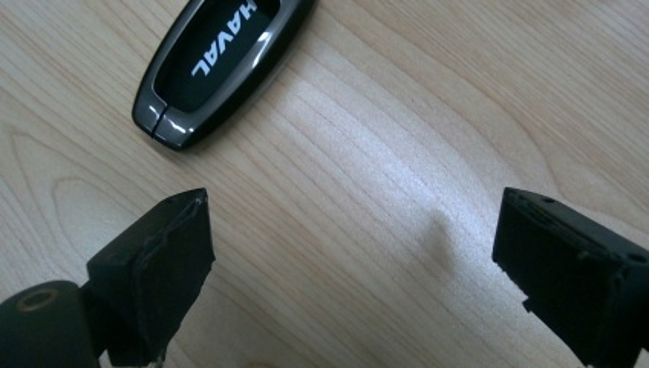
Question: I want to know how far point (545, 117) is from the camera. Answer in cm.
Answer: It's roughly 12.8 centimeters from the lens.

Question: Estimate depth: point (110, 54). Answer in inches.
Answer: 5.4 inches, roughly.

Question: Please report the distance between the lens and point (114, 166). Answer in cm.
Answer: That's 12.8 centimeters.

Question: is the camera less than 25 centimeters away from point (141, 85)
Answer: yes

